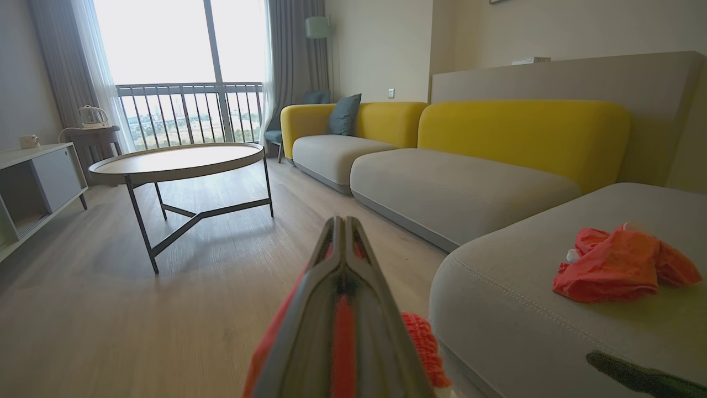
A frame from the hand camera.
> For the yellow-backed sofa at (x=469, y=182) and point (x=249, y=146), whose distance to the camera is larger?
Point (x=249, y=146)
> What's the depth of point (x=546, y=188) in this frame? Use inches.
39.7in
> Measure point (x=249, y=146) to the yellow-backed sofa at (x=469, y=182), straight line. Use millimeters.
1156mm
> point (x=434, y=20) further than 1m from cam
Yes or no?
Yes
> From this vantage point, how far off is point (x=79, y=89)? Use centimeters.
226.9cm
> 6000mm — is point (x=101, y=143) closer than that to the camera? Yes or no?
Yes
